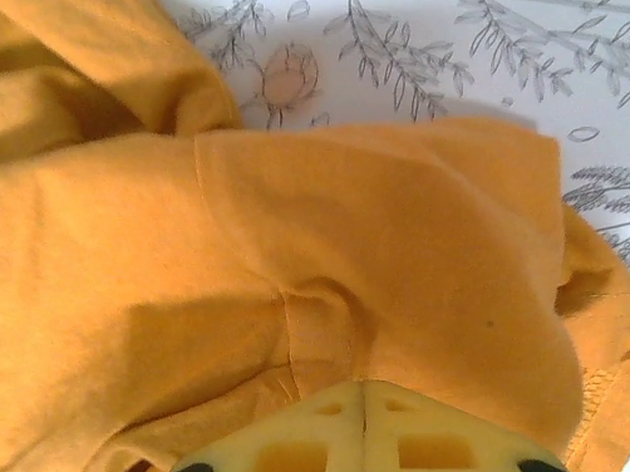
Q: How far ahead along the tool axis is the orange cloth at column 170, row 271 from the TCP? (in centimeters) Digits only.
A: 3.5
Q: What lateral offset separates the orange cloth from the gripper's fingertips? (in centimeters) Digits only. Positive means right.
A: -4.7
